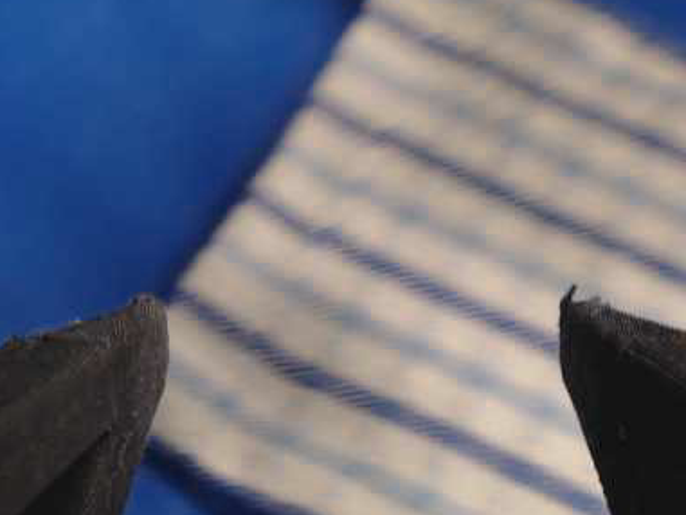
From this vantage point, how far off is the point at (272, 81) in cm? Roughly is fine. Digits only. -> 25
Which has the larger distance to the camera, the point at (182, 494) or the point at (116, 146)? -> point at (116, 146)
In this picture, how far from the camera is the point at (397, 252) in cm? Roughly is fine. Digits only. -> 23
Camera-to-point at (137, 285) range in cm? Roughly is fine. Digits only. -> 23
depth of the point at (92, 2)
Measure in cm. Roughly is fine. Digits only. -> 26
